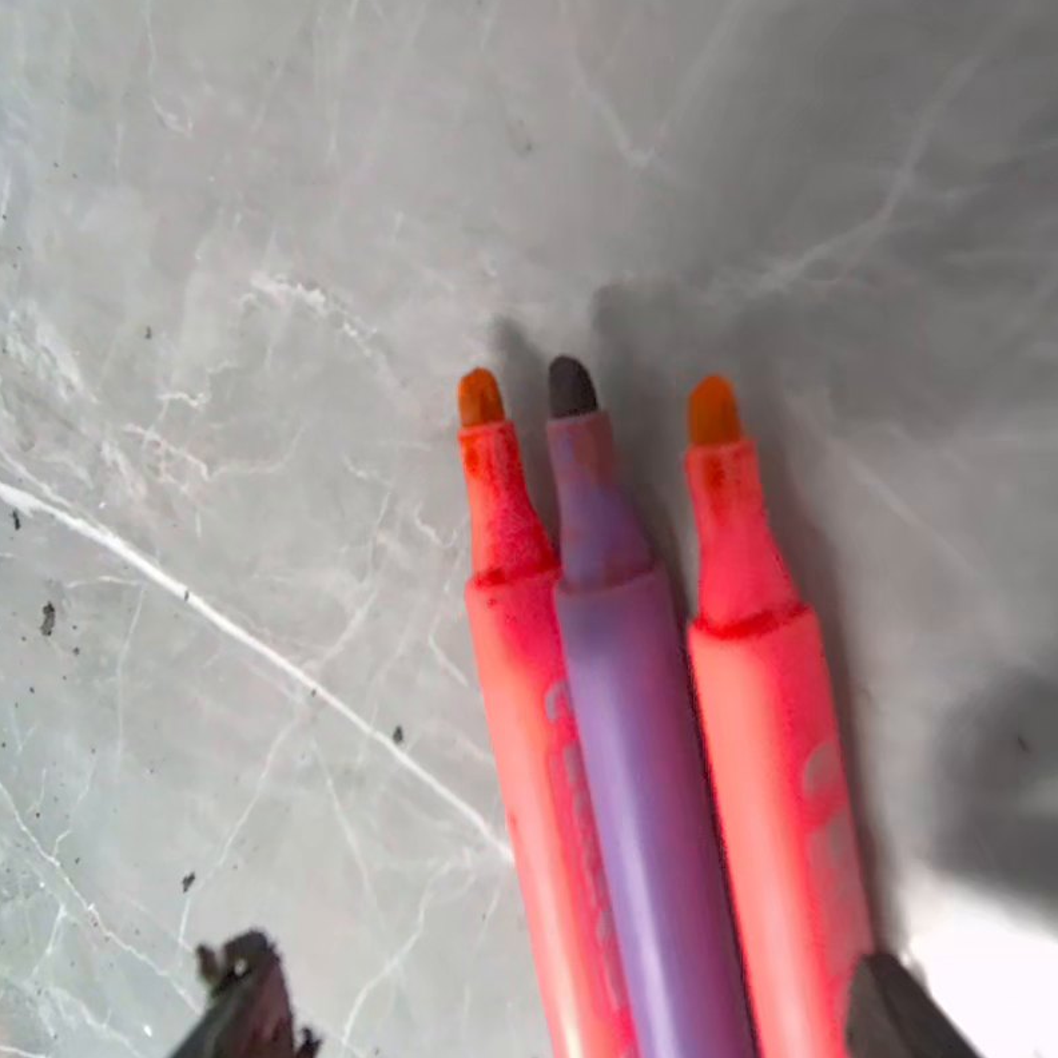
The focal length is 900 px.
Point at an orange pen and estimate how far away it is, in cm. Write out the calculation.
Location: (759, 645)
Edge pixels: (726, 859), (855, 836)
Size in pixels = √((855 − 726)² + (859 − 836)²) = 131 px
Physical size ≈ 1.5 cm
Depth = focal length × physical size ÷ size in pixels = 900 × 1.5 ÷ 131 = 10.3 cm
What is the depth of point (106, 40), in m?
0.167
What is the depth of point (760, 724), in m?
0.102
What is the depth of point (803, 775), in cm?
10.2
